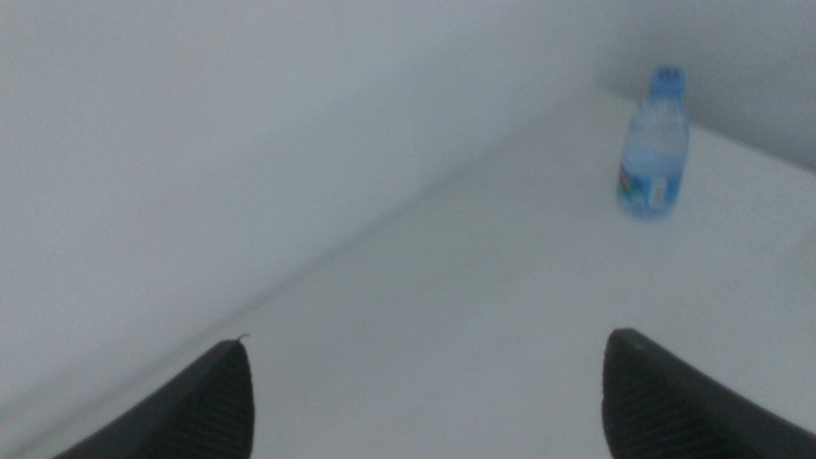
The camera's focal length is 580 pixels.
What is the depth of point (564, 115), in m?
0.843
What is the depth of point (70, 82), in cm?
42.8
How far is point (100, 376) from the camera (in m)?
0.576
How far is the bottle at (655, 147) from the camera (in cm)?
62.9
